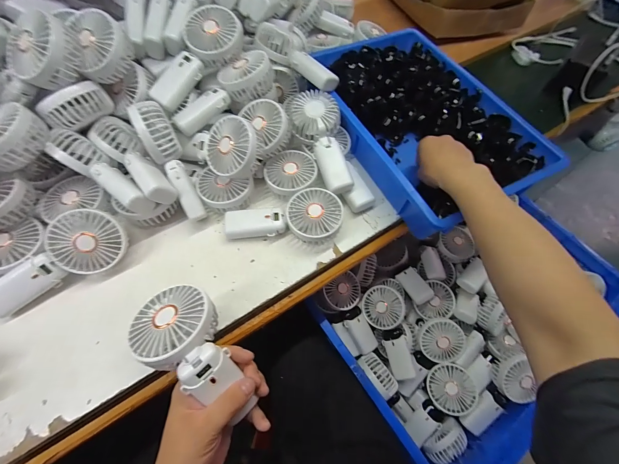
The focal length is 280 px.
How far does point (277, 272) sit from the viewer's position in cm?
42.3

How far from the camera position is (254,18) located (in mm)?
510

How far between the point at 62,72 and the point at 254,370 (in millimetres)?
456

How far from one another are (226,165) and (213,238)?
118mm

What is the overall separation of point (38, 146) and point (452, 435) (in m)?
0.834

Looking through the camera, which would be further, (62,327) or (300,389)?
(300,389)

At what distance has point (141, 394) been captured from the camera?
0.364 metres

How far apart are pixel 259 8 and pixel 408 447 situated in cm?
81.5

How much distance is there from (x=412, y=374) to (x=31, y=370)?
593mm

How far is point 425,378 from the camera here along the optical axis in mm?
581

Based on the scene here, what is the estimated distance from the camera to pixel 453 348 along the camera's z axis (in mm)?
561

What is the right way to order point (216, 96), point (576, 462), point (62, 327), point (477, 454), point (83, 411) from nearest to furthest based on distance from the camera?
point (576, 462) < point (83, 411) < point (62, 327) < point (216, 96) < point (477, 454)

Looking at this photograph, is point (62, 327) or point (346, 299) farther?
point (346, 299)

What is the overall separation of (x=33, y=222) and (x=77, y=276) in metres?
0.102

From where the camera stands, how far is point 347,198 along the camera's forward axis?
0.471 metres

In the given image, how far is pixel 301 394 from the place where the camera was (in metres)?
0.511

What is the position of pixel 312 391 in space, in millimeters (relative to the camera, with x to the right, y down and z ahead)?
(6, 288, 504)

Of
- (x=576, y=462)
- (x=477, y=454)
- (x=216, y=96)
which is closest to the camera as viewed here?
(x=576, y=462)

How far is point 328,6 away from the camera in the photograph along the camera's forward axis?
0.695 meters

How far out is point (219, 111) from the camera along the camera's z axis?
444 millimetres

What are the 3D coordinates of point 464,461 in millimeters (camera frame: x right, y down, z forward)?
(289, 428, 522)

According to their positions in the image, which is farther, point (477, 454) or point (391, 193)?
point (477, 454)

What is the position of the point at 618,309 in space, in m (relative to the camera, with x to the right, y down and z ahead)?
(0.748, 0.189, 0.677)
